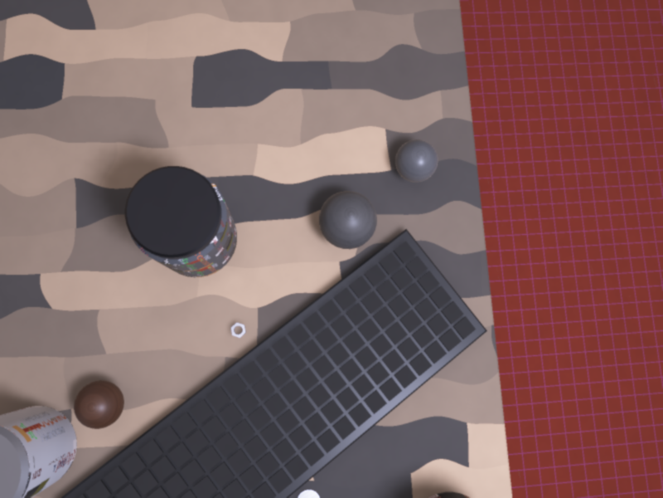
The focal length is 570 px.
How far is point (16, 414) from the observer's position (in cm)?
48.0

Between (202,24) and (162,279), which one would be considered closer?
(162,279)

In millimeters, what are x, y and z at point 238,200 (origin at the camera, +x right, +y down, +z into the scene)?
(-95, -49, 584)

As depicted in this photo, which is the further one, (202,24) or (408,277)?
(202,24)

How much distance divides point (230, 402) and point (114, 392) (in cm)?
10.4

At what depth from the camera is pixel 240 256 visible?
0.576 m

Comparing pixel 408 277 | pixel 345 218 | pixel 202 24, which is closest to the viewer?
pixel 345 218

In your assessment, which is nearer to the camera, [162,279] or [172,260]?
[172,260]

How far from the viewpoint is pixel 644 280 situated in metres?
1.330

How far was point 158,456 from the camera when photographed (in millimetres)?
529

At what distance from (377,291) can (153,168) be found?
0.845 ft

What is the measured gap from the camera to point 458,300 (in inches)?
22.57

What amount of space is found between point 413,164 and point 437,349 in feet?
0.599

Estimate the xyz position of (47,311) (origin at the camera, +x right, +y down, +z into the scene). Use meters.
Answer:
(-0.273, 0.060, 0.553)

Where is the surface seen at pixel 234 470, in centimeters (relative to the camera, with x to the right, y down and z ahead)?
(-9.0, 20.4, 53.0)

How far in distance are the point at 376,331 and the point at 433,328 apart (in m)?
0.056

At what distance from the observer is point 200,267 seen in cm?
50.1

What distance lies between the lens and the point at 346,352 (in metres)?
0.554

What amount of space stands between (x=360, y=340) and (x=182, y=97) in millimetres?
308

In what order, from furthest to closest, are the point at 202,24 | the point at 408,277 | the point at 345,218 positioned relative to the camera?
the point at 202,24 > the point at 408,277 > the point at 345,218

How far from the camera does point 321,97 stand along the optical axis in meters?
0.607

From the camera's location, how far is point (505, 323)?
1289 millimetres

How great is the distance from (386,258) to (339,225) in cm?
6.7
